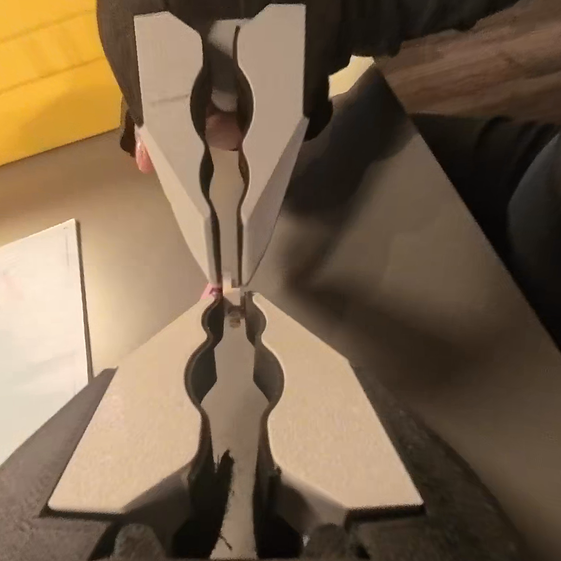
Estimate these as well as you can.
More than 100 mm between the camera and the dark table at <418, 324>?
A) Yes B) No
A

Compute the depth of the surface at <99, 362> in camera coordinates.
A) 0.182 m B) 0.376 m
A

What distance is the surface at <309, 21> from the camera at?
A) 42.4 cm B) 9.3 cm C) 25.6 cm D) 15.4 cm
D

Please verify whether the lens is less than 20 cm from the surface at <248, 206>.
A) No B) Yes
B

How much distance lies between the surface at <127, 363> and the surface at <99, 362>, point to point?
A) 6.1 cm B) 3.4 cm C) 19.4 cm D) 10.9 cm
D

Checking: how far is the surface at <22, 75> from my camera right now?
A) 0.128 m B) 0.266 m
B

